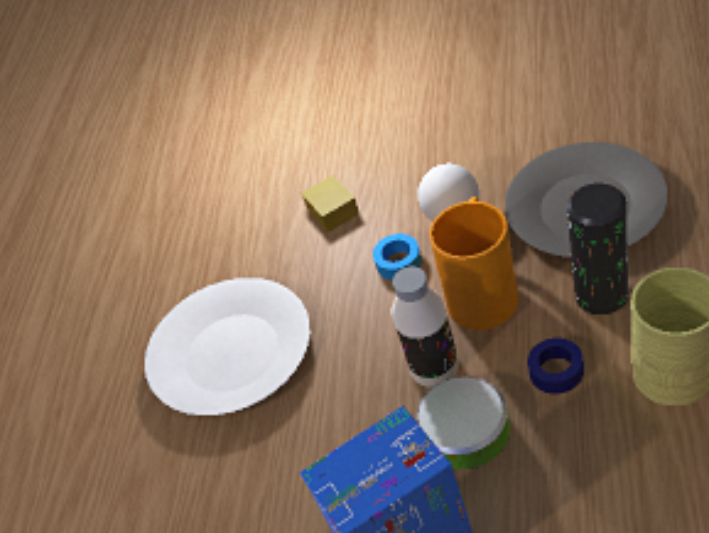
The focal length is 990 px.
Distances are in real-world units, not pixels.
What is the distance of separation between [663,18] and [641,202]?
330 mm

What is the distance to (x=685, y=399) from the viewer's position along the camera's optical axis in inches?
34.30

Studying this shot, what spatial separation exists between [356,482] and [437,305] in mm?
235

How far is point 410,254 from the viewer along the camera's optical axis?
1057 millimetres

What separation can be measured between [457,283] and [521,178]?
0.686 ft

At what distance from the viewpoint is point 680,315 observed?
0.894 meters

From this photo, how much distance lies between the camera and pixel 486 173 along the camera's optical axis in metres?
1.140

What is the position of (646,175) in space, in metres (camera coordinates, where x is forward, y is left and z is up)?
(1.061, -0.314, 0.097)

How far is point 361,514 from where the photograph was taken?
689mm

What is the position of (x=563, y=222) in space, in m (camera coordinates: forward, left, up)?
(1.057, -0.223, 0.047)

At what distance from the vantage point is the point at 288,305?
1053 millimetres

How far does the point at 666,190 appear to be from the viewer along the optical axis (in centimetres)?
103.5

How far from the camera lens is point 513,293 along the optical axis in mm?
981
